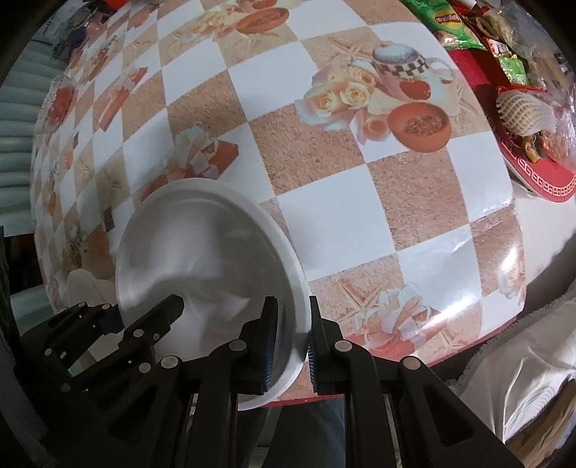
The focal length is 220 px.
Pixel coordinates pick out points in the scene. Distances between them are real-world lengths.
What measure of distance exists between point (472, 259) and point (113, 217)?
1.095 feet

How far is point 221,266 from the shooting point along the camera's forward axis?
0.465 feet

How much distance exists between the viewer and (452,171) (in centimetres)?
11.9

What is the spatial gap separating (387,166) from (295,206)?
68 millimetres

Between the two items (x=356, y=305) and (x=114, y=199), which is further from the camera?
(x=114, y=199)

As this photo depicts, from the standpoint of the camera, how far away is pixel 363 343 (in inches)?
5.83

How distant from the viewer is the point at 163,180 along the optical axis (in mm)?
163

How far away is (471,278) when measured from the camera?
0.124 m

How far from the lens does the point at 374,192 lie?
0.438 ft

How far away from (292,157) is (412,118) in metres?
0.092

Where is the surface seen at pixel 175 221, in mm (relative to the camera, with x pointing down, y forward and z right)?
(-13, 128, -72)

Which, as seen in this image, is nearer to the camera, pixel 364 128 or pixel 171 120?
pixel 364 128

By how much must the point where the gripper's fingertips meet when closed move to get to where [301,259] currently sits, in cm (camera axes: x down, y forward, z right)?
(-2.5, 2.0, 0.8)

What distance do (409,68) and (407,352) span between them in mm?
224

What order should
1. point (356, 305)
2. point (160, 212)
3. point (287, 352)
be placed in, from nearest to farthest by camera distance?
point (287, 352), point (160, 212), point (356, 305)

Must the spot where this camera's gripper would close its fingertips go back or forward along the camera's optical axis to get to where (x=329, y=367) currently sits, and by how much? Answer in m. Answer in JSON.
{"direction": "back", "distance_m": 0.062}

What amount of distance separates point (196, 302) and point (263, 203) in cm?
8.5

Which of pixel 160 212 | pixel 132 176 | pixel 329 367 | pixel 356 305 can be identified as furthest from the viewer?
pixel 132 176

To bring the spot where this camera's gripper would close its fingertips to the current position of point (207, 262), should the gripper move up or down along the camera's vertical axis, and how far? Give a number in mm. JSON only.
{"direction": "up", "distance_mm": 22}

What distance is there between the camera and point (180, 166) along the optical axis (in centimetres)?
15.8

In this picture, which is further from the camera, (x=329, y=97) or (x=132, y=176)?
(x=132, y=176)

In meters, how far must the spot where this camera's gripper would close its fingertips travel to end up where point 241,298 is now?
0.034

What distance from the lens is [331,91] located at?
0.128 m

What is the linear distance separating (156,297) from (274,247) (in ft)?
0.352

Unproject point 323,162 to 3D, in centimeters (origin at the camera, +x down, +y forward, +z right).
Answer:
(-5.2, 13.8, 2.3)

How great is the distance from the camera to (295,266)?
9.3cm

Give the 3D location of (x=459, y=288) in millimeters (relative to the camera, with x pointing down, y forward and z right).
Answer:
(35, 127, 130)
